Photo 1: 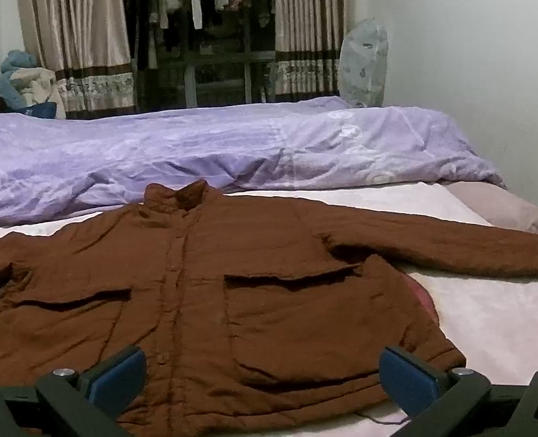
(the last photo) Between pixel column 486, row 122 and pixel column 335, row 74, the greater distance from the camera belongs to pixel column 335, row 74.
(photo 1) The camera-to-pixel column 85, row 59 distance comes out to 8 feet.
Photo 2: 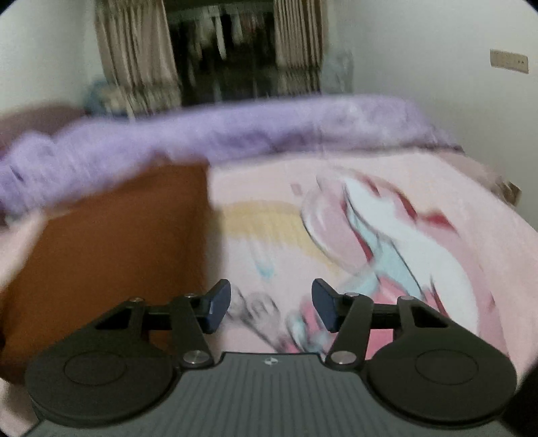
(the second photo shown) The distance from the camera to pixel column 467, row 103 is 3 feet.
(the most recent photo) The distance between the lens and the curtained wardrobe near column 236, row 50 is 9 feet.
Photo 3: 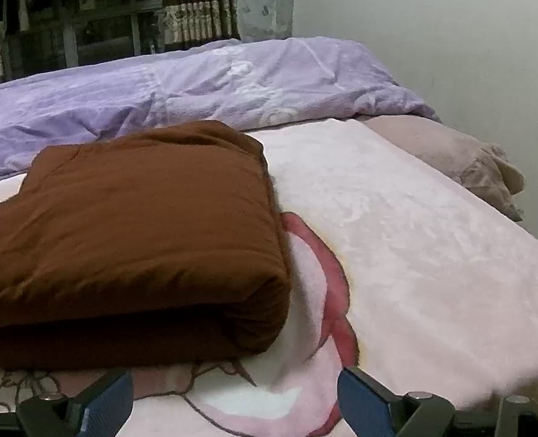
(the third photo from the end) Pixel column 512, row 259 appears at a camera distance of 2 feet.
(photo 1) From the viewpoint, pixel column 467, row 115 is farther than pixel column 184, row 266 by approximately 4 feet.
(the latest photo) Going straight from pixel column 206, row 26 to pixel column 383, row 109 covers 7 feet.
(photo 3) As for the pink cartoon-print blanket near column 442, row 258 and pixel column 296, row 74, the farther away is pixel column 296, row 74.
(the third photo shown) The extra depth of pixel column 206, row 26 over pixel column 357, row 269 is 7 feet.
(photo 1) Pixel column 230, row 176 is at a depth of 3 feet.
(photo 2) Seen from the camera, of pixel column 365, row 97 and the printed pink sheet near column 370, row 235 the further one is pixel column 365, row 97.
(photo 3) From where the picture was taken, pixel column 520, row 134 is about 4 feet away.
